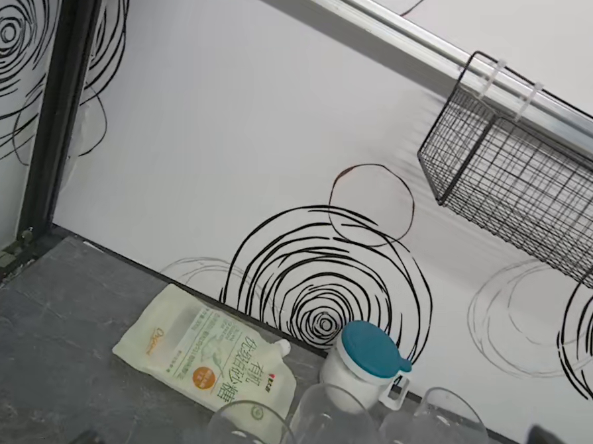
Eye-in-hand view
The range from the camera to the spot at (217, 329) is 58.2 cm.
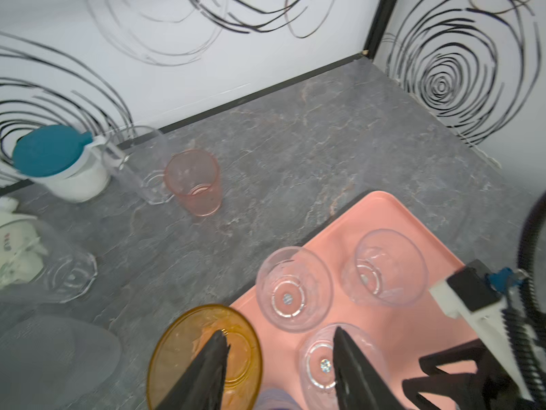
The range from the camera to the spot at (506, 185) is 42.3 cm.
